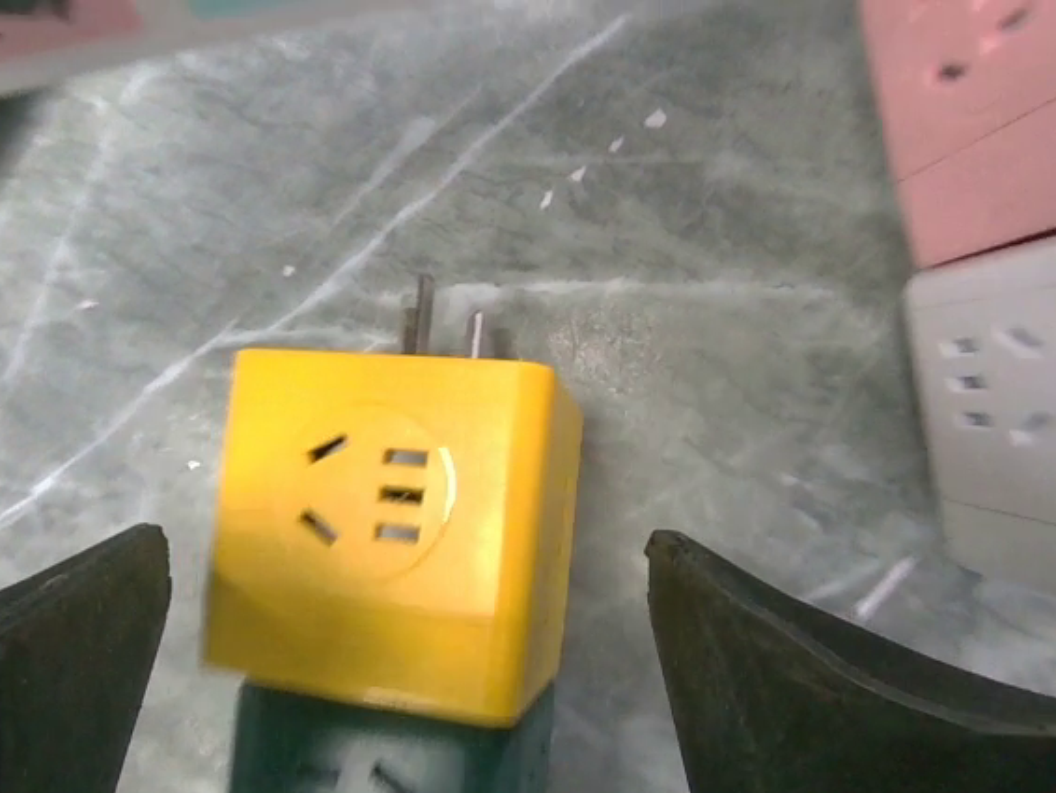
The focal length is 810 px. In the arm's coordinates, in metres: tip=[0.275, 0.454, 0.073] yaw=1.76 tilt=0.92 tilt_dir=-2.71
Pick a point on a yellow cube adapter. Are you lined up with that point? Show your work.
Yellow cube adapter: pixel (400, 456)
Spot straight below the gripper: (403, 545)
Offset right in the picture: about 0.003 m
Offset up in the picture: about 0.017 m
Picture right, in the arm's axes = (cos(yaw), sin(yaw)) = (cos(1.76), sin(1.76)) = (-0.188, 0.982)
Picture up, in the arm's axes = (-sin(yaw), cos(yaw)) = (-0.982, -0.188)
Move = offset right * picture right + offset up * picture up = 0.003 * (-0.188, 0.982) + 0.017 * (-0.982, -0.188) = (-0.017, 0.000) m
New position = tip + move = (0.275, 0.454) + (-0.017, 0.000) = (0.258, 0.454) m
Distance to move = sqrt((-0.017)^2 + 0.000^2) = 0.017 m
Lined up (within 0.02 m)? 0.017 < 0.02, so yes
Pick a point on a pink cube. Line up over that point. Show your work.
Pink cube: pixel (1043, 97)
Spot straight below the gripper: (403, 545)
Offset right in the picture: about 0.098 m
Offset up in the picture: about 0.066 m
Picture right, in the arm's axes = (cos(yaw), sin(yaw)) = (cos(1.76), sin(1.76)) = (-0.188, 0.982)
Picture up, in the arm's axes = (-sin(yaw), cos(yaw)) = (-0.982, -0.188)
Move = offset right * picture right + offset up * picture up = 0.098 * (-0.188, 0.982) + 0.066 * (-0.982, -0.188) = (-0.083, 0.084) m
New position = tip + move = (0.275, 0.454) + (-0.083, 0.084) = (0.192, 0.538) m
Distance to move = sqrt((-0.083)^2 + 0.084^2) = 0.118 m
Lined up to begin with (within 0.02 m)? 0.118 >= 0.02, so no
